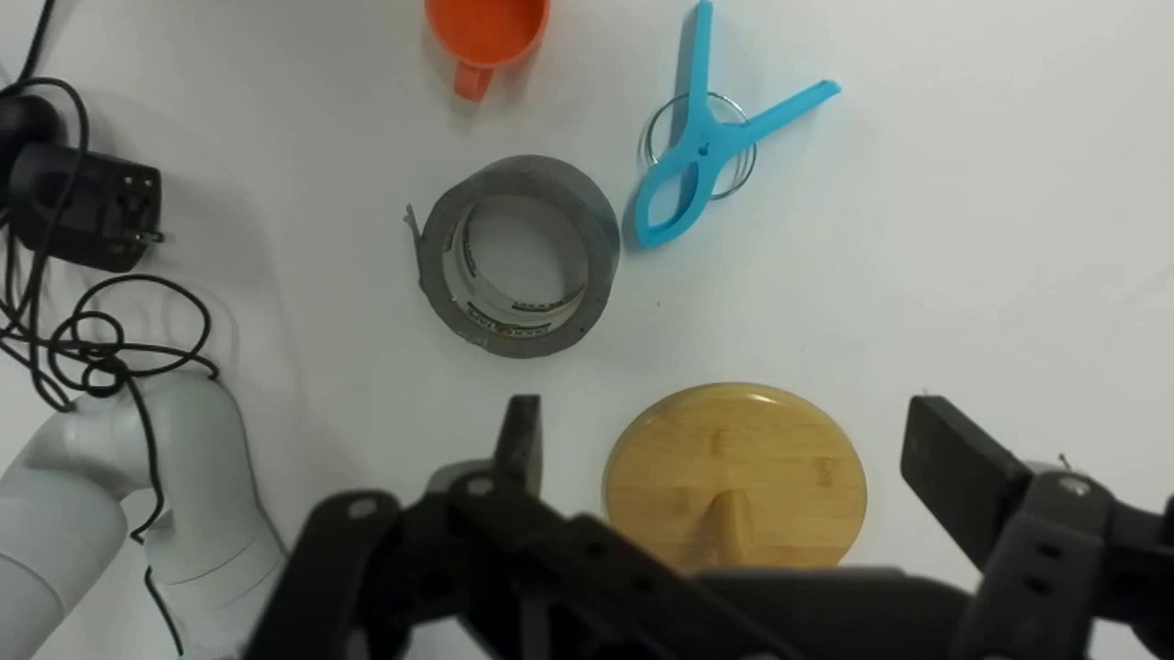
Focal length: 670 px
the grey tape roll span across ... 4 inches
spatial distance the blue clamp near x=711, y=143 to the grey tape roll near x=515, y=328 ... 6 inches
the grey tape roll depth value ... 15 inches
